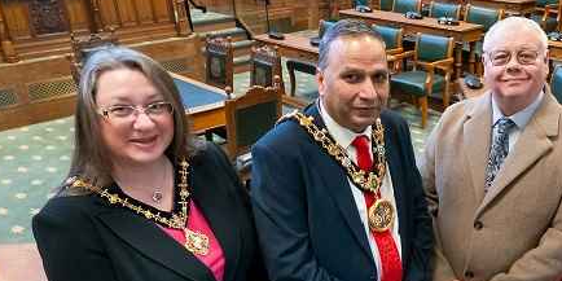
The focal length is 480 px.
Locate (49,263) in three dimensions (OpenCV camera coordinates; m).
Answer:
(-0.51, 0.28, 1.20)

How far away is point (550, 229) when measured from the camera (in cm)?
134

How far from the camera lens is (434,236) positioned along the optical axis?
160 centimetres

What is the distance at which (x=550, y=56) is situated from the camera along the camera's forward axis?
5.06m

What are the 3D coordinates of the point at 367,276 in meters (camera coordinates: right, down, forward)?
(0.26, 0.41, 1.39)

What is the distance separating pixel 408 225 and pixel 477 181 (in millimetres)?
263

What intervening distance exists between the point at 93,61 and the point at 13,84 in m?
5.71

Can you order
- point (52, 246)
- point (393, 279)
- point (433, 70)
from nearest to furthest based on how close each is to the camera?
point (52, 246) < point (393, 279) < point (433, 70)

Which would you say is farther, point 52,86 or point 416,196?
point 52,86

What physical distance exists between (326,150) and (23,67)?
5.92 m

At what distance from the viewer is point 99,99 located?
1.21 m

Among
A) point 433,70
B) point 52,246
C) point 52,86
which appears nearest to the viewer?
point 52,246

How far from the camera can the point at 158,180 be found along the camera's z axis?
133 cm

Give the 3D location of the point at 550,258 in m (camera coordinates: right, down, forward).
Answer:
(0.82, 0.36, 1.32)

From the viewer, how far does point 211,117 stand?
167 inches

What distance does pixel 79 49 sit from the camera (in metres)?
5.11

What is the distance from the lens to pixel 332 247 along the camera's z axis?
1352 millimetres

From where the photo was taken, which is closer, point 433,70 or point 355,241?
point 355,241

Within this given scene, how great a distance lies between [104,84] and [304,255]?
0.66 m

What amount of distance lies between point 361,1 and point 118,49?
7.82 metres

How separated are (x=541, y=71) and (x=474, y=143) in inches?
11.8

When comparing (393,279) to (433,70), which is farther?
(433,70)

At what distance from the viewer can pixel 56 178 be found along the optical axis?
16.5ft
